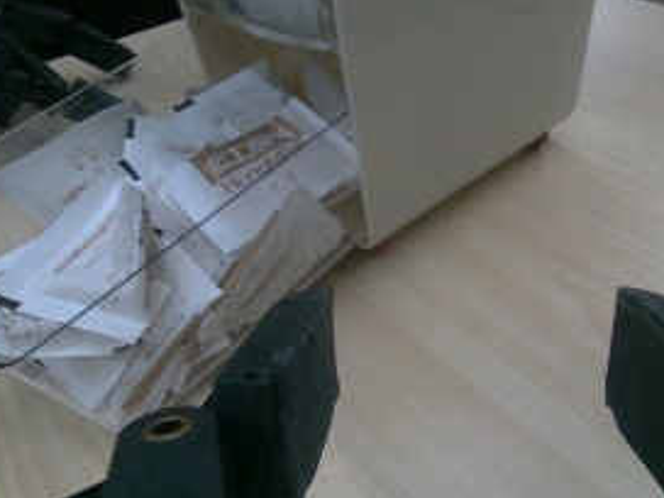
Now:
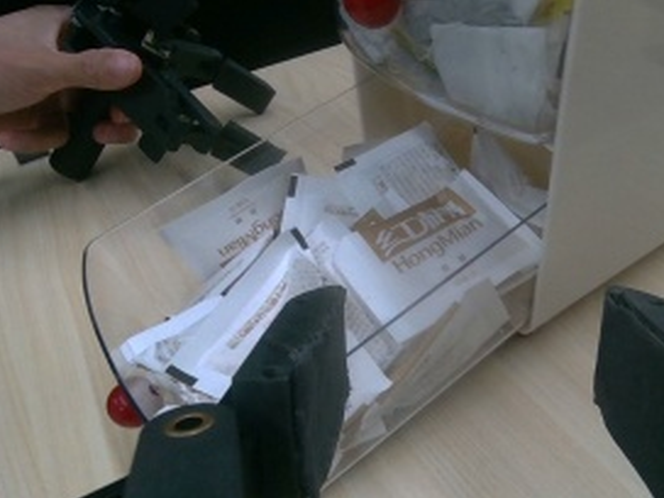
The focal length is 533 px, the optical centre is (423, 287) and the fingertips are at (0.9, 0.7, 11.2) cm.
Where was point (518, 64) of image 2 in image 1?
out of view
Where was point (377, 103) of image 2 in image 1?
[215, 45]
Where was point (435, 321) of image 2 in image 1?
[260, 230]
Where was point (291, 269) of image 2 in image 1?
[120, 199]
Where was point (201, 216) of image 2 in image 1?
[35, 162]
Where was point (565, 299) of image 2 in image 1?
[403, 214]
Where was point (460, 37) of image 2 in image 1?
out of view
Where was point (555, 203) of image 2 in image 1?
[357, 110]
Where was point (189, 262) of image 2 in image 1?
[30, 210]
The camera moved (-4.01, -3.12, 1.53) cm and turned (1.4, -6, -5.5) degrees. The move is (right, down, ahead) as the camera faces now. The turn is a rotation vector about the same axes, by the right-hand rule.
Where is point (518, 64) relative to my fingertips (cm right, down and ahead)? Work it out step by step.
Match in image 1: out of view, so can't triangulate
Depth ≈ 14.4 cm
Right of the camera = (x − centre x) × depth ÷ focal length = (518 − 423) × 14.4 ÷ 533 = 2.6 cm
Down from the camera = (y − centre y) × depth ÷ focal length = (64 − 287) × 14.4 ÷ 533 = -6.0 cm
Offset = (right, down, depth) − fingertips = (2.6, -6.0, 14.4) − (0.9, 0.7, 11.2) = (1.7, -6.7, 3.2) cm
Would the fingertips close on that exact spot? no
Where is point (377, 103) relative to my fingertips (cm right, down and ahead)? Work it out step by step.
Match in image 1: (215, 45)
Lens distortion: small
Without the rotation = (215, 45) rotated by (-1.4, 6, 5.5) degrees = (301, 53)
Parallax in x = 301 − 377 = -76 px
Pixels from centre = 301 − 423 = -122 px
Depth = (focal length × move right − pixels from centre × move ahead) ÷ parallax = (533 × (-4.01) − (-122) × 1.53) ÷ (-76) = (-2137.33 − (-186.66)) ÷ (-76) = -1950.67 ÷ (-76) = 25.7 cm
Right of the camera = (x − centre x) × depth ÷ focal length = (377 − 423) × 25.7 ÷ 533 = -2.2 cm
Down from the camera = (y − centre y) × depth ÷ focal length = (103 − 287) × 25.7 ÷ 533 = -8.9 cm
Offset = (right, down, depth) − fingertips = (-2.2, -8.9, 25.7) − (0.9, 0.7, 11.2) = (-3.1, -9.6, 14.5) cm
Would the fingertips close on that exact spot? no
